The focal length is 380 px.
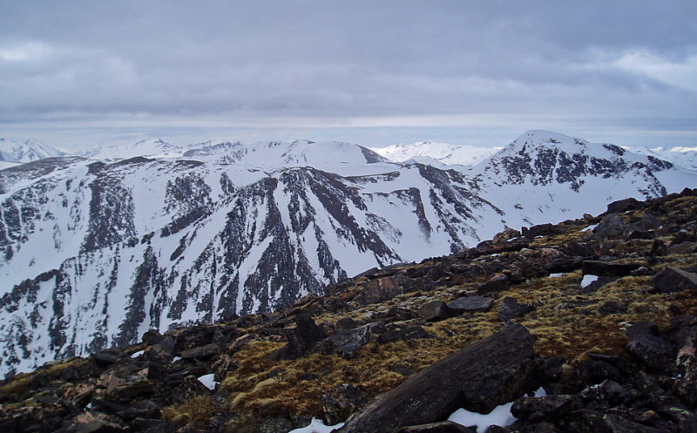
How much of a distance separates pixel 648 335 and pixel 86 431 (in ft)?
55.5

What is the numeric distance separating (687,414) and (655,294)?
8625 millimetres

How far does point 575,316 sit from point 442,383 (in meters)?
7.39

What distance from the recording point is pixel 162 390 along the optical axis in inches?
594

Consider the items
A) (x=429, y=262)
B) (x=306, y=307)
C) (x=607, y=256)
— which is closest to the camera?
(x=607, y=256)

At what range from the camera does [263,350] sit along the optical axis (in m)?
17.7

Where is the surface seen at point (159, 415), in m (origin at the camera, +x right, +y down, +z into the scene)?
(-6.62, 6.94, 13.13)

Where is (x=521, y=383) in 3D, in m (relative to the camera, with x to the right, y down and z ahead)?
(4.85, 4.69, 10.54)

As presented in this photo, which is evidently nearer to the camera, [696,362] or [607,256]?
[696,362]

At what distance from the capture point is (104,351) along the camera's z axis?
71.2ft

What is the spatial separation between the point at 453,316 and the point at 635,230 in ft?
60.6

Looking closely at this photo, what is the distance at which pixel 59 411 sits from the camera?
13.7 m

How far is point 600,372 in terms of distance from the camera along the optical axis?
10.2 meters

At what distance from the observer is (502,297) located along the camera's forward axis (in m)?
19.2

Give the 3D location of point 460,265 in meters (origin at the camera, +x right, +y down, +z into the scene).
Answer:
(8.67, 3.78, 29.14)

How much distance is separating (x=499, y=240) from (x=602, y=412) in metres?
33.6

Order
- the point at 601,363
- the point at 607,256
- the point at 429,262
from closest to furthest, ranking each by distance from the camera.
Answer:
the point at 601,363
the point at 607,256
the point at 429,262

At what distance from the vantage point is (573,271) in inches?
826

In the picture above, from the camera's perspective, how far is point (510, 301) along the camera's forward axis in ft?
56.4

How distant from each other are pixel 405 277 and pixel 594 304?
16.9 meters

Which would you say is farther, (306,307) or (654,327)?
(306,307)

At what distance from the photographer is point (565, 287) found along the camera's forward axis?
18766 mm

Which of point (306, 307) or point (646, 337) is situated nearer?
point (646, 337)
